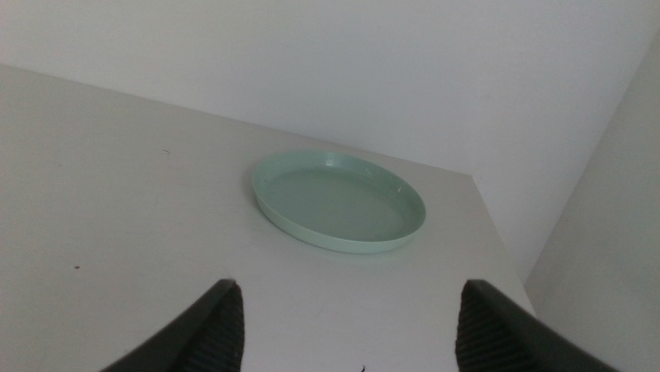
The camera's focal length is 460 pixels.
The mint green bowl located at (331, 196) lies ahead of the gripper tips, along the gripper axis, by 379 millimeters.
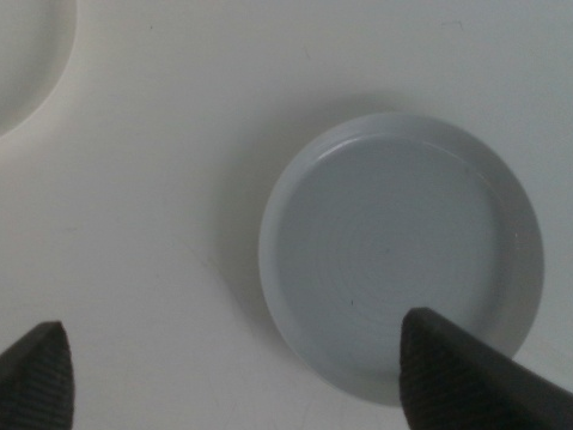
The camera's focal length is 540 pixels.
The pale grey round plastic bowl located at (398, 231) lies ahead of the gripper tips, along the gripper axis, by 219 millimeters.
